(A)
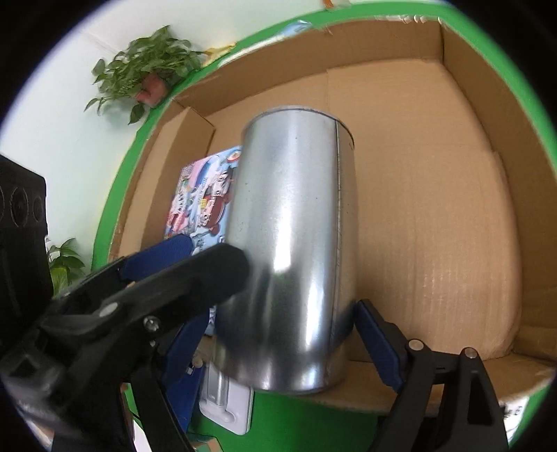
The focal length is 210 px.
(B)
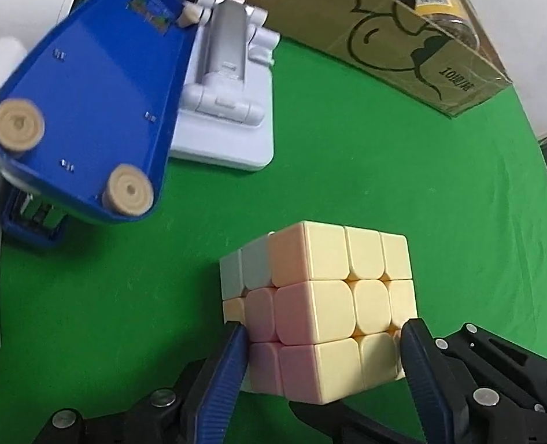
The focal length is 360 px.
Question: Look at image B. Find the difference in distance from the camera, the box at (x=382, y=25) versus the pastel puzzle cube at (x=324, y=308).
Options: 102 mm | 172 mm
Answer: 102 mm

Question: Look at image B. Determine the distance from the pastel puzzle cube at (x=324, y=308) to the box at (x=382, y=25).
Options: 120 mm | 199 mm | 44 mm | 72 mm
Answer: 199 mm

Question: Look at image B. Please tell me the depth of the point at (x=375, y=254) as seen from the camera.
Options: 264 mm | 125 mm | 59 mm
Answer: 125 mm

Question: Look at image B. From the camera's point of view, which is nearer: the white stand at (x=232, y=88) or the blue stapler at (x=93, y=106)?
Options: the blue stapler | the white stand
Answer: the blue stapler

